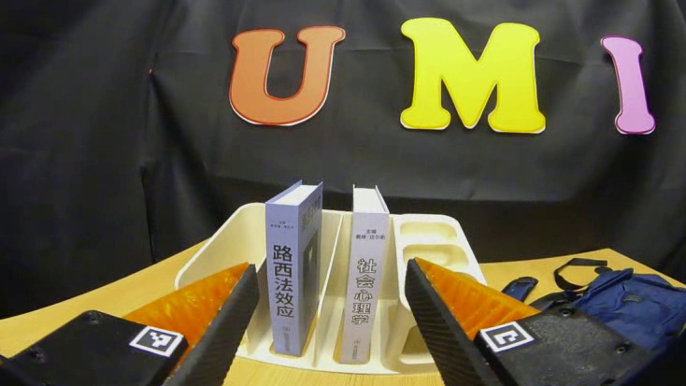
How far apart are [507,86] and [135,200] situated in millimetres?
1051

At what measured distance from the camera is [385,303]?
1.538 feet

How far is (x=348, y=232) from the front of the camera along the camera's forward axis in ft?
1.48

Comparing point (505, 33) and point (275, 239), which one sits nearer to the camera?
point (275, 239)

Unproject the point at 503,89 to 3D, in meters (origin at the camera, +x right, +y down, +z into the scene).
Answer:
(0.377, -0.255, 0.573)

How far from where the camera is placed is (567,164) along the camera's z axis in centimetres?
54.8

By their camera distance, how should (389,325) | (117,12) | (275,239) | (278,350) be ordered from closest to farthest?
(275,239) → (278,350) → (389,325) → (117,12)

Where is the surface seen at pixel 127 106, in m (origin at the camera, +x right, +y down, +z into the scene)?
(-0.617, -0.249, 0.644)

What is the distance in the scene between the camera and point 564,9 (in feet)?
1.57

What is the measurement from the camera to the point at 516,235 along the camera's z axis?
0.61m

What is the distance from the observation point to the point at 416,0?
577 millimetres

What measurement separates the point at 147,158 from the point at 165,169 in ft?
0.25

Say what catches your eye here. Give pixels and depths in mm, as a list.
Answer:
- bookshelf (431, 250): 387 mm

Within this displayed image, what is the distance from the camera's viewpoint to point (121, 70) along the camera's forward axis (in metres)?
0.59

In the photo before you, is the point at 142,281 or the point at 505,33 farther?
the point at 505,33

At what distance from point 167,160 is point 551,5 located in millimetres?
1196

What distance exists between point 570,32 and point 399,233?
2.411ft

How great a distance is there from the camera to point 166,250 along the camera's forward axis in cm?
78.0
